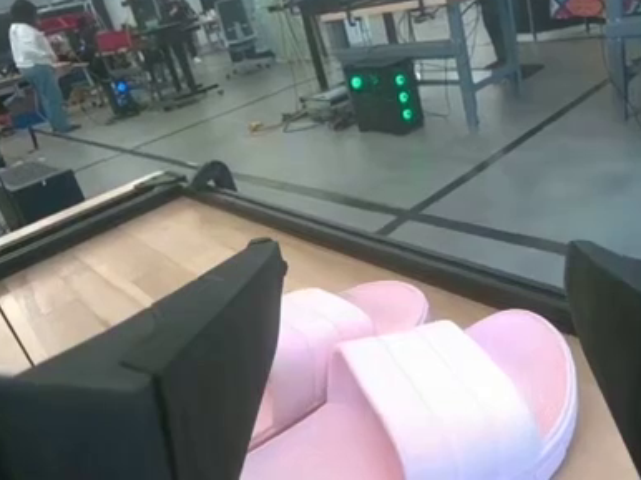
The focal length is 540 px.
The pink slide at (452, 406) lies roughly 16 cm from the fingertips.
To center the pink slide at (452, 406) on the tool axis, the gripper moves 2 cm right and 13 cm down.
